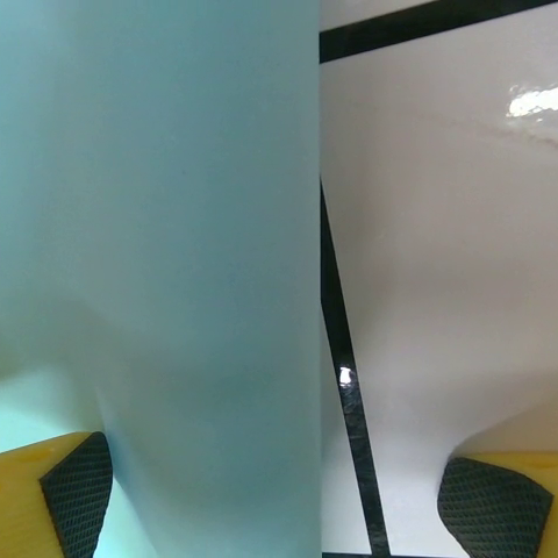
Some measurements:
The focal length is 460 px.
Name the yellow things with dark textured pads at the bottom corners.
Gripper fingers
In this image, how far are the gripper's fingertips from the sheet at column 129, row 233?
5 cm
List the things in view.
Pale blue-green panel or sheet, glossy white surface with black lines, two gripper fingers
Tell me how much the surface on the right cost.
Can't tell from the photo
